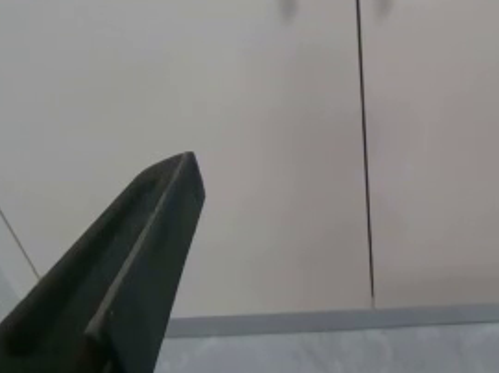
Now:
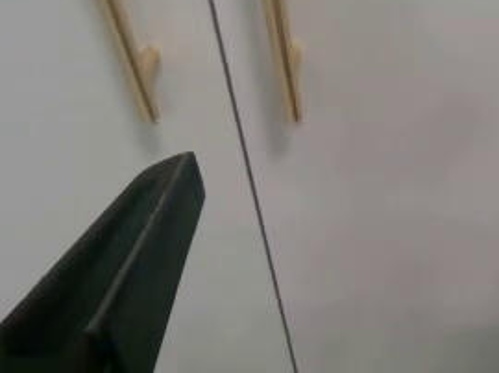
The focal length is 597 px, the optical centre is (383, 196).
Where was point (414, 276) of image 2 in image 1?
[472, 124]
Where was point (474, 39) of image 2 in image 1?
out of view
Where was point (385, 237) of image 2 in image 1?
[453, 87]
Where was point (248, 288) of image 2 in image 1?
[345, 142]
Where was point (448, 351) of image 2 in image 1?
[492, 201]
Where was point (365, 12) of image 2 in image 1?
out of view
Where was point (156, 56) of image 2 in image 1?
out of view
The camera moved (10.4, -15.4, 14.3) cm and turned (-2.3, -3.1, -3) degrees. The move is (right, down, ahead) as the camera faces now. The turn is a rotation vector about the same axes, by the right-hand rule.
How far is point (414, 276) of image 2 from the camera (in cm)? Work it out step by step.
Same point in image 1: (472, 124)
Lens distortion: small
With the camera's turn undone = (472, 124) rotated by (2.3, 3.1, 3) degrees = (510, 104)
Disparity in y = 104 - 276 = -172 px
Pixels from centre = 104 - 196 = -92 px
Depth = (focal length * move down - pixels from centre * move ahead) / disparity = (597 * (-15.4) - (-92) * 14.3) / (-172) = (-9193.8 - (-1315.6)) / (-172) = -7878.2 / (-172) = 45.8 cm
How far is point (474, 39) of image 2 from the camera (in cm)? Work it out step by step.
Same point in image 1: out of view, so can't triangulate
Depth by eye ≈ 31.8 cm
